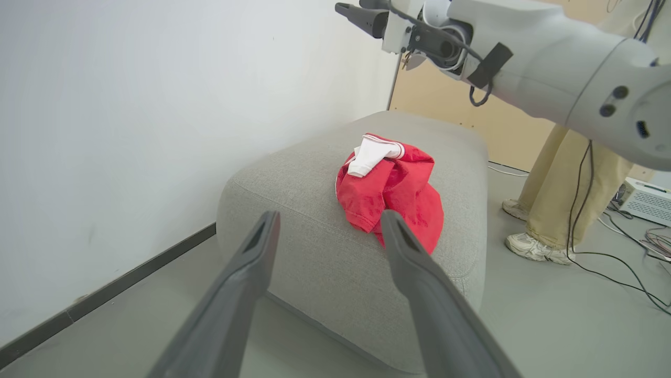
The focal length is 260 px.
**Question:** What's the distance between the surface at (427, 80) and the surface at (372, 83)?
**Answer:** 18.1 in

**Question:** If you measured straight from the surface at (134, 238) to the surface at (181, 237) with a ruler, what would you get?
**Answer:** 5.7 in

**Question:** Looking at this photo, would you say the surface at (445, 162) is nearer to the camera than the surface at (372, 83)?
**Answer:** yes

